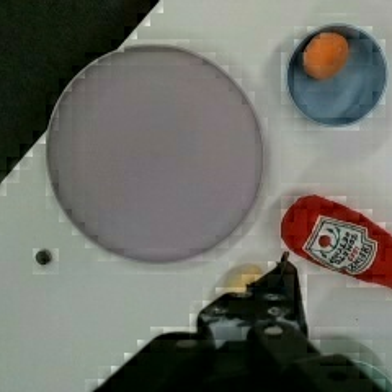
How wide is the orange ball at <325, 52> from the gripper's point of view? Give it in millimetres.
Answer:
50 millimetres
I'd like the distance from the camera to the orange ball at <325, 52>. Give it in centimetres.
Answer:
56.1 centimetres
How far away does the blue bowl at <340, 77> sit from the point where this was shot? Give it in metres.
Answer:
0.572 metres
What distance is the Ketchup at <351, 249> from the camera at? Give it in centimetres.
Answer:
54.7 centimetres
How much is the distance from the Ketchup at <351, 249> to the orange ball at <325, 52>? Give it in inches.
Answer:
8.6 inches
